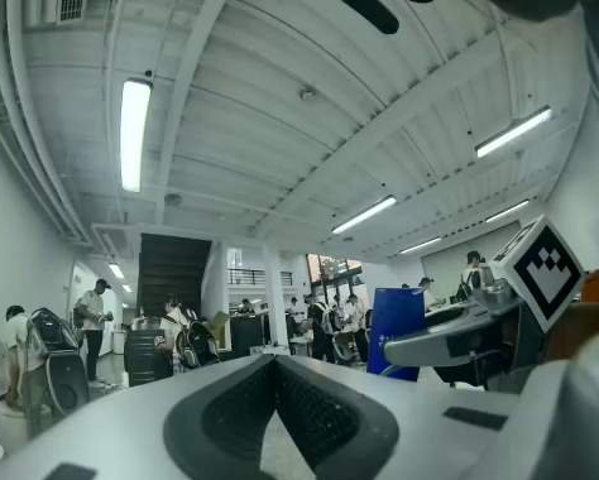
What is the distance between the point at (128, 315) and the point at (214, 287), measured point to point (m)?
=> 2.89m
Where along the depth axis is the point at (214, 287), counting from the camera (m)?
=> 3.34m
How much is the distance from the point at (381, 116) to the point at (148, 204) (m)?
=> 3.14m
When you look at this picture and think about how far things are from the camera, which would you say is nearer, the point at (381, 116) or the point at (278, 322)?
=> the point at (381, 116)
does the point at (132, 283) sit further than 1.8m away from the lens
(yes/no)
=> yes
